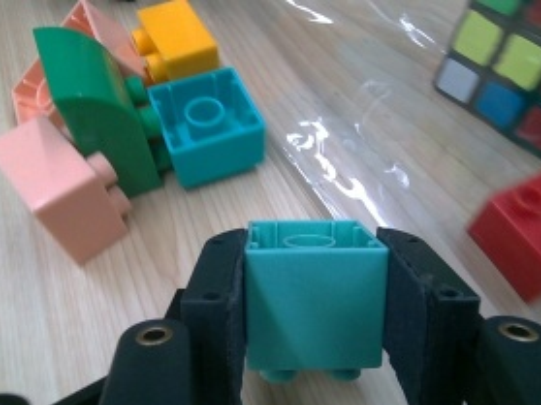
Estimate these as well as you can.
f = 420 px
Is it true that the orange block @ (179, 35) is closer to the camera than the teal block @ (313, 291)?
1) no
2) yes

1) no

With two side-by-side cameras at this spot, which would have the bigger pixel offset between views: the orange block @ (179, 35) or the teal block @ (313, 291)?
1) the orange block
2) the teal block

2) the teal block

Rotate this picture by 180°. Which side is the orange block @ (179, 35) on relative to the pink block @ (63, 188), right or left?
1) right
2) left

2) left

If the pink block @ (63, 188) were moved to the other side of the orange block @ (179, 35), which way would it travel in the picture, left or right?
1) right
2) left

1) right

